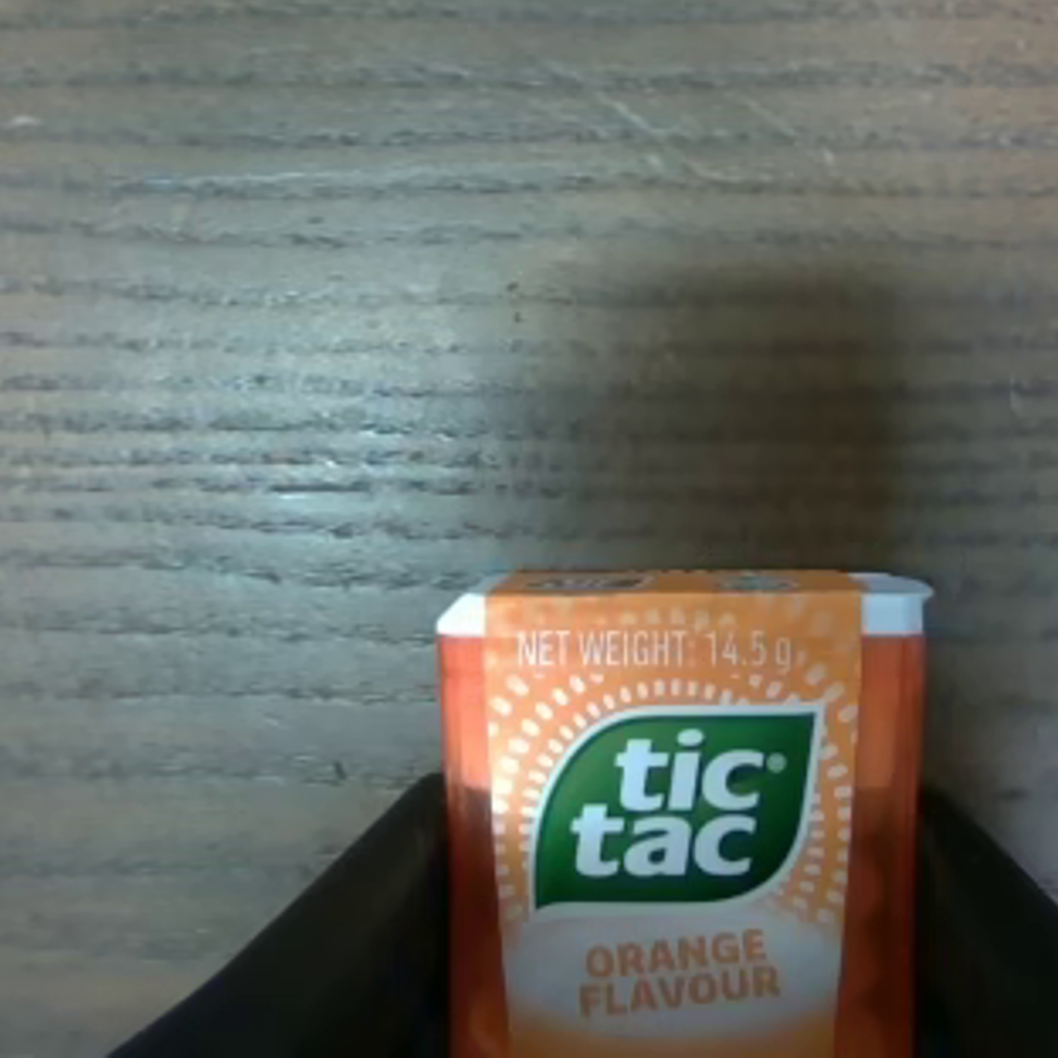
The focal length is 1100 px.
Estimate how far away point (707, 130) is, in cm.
9.9
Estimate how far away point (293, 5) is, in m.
0.098
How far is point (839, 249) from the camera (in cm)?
9.9
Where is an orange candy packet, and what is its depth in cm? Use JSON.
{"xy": [679, 703], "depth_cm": 7.1}
